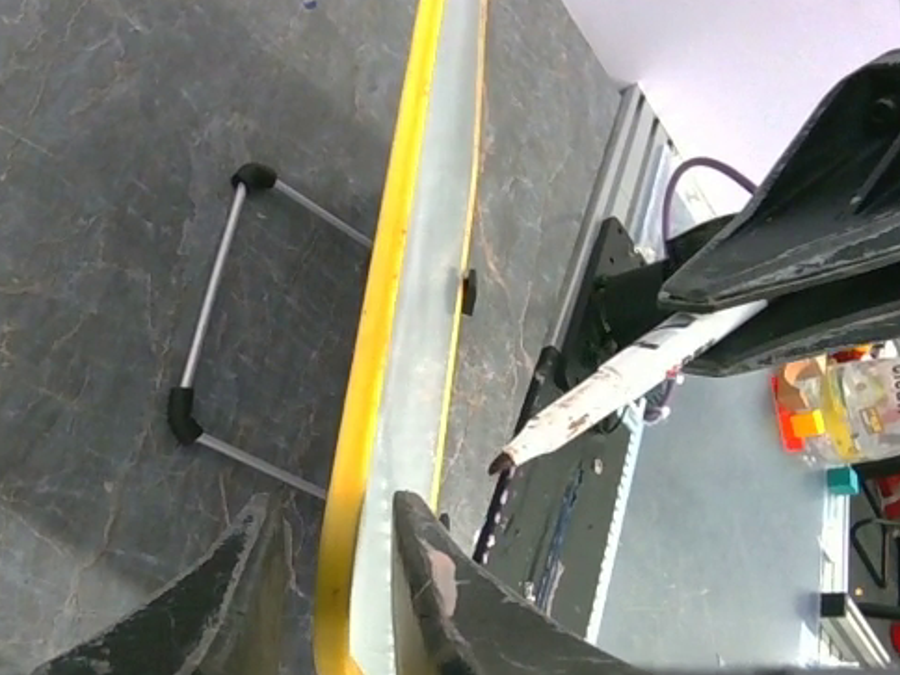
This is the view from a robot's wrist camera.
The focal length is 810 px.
Quick one: is the marker seen at (670, 346) leftward of the tool tip?
A) No
B) Yes
-> A) No
What forward distance along the tool axis separates the fingertips from the marker seen at (670, 346)? A rough figure will do.
-> 3 cm
